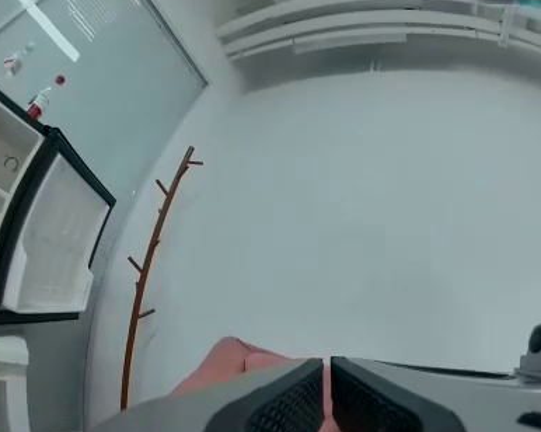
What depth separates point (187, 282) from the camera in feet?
3.424

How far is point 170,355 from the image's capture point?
889 millimetres

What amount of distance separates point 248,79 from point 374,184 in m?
1.700

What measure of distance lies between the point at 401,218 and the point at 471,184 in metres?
0.355

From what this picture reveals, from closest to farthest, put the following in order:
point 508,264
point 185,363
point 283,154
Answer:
1. point 508,264
2. point 185,363
3. point 283,154

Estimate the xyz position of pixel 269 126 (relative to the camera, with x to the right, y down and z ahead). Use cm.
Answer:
(-1.8, -58.1, 137.3)

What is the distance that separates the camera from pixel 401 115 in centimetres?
96.0

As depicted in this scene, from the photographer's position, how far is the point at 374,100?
110.4cm

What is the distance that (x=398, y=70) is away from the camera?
1.177 meters

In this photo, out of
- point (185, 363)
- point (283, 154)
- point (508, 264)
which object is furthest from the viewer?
point (283, 154)

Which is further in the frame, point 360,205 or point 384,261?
point 360,205

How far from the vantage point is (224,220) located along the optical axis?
112.2cm

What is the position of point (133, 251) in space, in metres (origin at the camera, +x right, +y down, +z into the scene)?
(-0.733, 0.167, 1.071)

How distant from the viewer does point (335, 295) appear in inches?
26.93

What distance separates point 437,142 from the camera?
0.787m

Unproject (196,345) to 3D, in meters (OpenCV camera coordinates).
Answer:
(-0.355, 0.561, 0.846)

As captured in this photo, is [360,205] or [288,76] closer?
[360,205]

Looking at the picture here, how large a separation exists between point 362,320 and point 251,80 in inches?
85.58

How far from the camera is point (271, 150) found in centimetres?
123.8

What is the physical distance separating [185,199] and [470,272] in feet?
5.036

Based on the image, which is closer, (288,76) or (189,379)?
(189,379)

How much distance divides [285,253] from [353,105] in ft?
3.167

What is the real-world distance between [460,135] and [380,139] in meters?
0.407
